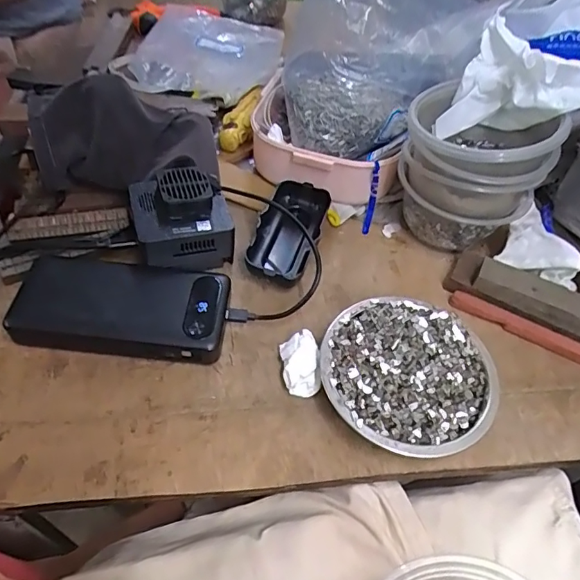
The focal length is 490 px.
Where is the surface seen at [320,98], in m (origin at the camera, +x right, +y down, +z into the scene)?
(0.028, -0.175, 0.448)

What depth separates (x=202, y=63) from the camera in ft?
1.84

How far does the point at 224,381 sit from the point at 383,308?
0.13 m

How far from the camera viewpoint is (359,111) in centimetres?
43.7

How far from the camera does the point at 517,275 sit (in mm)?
404

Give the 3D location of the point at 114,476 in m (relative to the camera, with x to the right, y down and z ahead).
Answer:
(-0.112, 0.119, 0.306)

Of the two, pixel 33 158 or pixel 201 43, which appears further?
pixel 201 43

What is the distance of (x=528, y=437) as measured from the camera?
34.7 cm

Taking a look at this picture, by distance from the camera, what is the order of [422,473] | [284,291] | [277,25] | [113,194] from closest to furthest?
[422,473]
[284,291]
[113,194]
[277,25]

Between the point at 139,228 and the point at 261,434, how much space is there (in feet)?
0.61

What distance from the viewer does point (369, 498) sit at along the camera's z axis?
1.094ft

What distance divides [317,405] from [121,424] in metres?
0.14

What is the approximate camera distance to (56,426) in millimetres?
323

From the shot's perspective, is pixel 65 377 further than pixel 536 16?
No

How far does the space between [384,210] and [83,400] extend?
0.31 meters

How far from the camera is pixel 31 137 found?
1.604 feet

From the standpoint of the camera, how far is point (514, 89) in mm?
384

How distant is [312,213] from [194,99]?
205 mm

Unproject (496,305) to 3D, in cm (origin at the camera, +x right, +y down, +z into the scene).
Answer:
(17.0, 1.3, 40.5)

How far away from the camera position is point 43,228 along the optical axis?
1.370ft

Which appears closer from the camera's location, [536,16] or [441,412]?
[441,412]

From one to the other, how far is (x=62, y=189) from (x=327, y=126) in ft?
0.80

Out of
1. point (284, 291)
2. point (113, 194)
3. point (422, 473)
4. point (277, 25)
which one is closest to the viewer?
point (422, 473)
